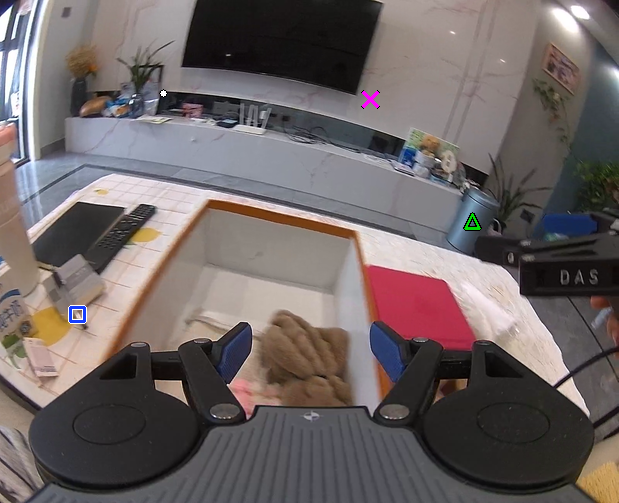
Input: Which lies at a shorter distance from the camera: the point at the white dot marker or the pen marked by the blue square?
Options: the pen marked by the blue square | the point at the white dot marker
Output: the pen marked by the blue square
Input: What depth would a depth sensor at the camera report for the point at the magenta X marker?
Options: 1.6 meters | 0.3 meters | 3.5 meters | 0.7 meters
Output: 1.6 meters
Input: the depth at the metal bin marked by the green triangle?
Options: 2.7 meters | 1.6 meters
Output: 1.6 meters
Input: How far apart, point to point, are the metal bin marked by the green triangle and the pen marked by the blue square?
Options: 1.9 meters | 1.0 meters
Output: 1.9 meters
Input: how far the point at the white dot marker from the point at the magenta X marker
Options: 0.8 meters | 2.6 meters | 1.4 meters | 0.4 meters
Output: 1.4 meters
